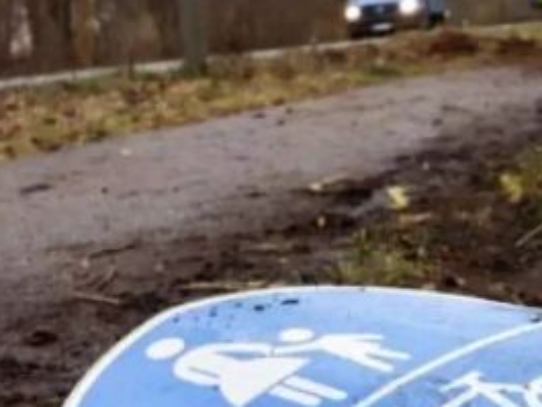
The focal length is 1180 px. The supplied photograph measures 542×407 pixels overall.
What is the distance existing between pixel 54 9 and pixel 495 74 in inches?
272

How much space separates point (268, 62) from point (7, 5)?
4.82 m

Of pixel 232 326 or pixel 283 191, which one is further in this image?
pixel 283 191

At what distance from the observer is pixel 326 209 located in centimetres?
453

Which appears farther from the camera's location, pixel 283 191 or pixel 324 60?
pixel 324 60

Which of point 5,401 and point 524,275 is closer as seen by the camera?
point 5,401

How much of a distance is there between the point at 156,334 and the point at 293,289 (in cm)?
38

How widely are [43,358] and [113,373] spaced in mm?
573

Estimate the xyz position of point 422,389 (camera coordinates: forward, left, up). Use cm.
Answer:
(221, -28, -35)

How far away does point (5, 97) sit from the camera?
960 cm

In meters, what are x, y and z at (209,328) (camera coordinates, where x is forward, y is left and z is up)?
(2.59, 0.12, -0.26)

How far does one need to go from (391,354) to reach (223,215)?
7.28 ft

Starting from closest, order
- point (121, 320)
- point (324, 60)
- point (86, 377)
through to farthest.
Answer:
point (86, 377), point (121, 320), point (324, 60)

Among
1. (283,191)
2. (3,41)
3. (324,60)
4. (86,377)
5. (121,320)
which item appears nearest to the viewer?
(86,377)

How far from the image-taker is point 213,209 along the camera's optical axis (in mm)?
4664

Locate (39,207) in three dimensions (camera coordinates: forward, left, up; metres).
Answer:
(4.99, 0.89, -0.01)

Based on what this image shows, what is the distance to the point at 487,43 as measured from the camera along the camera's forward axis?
13.5m

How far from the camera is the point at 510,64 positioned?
11949mm

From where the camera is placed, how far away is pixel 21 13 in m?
15.5

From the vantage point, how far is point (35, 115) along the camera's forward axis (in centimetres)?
810

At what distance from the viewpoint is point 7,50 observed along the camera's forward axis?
1496 centimetres

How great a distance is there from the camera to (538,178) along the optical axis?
4.72m

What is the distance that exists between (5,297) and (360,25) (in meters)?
22.1
